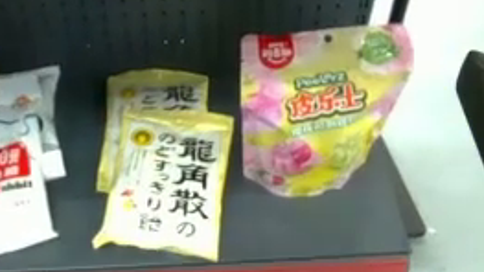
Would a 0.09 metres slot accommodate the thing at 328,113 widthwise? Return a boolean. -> false
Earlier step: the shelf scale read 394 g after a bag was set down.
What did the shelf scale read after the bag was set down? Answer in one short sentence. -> The shelf scale read 394 g.
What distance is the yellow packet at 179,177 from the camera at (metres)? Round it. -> 0.68
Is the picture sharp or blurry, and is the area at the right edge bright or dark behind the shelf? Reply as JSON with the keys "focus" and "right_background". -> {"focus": "blurry", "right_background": "bright"}
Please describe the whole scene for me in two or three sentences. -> Several bags of what look like sweets stand on a dark shelf with a perforated back panel and a red strip along its front edge. White bags are partly cut off at the left, two pale yellow bags with black Japanese writing stand one behind the other in the middle, and a pink and yellow-green pouch stands to the right. Beyond the shelf on the right is a bright, pale area.
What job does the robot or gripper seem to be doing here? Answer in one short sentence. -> It seems to be handling or arranging bagged goods on a store-style shelf, though no grasp is clearly visible.
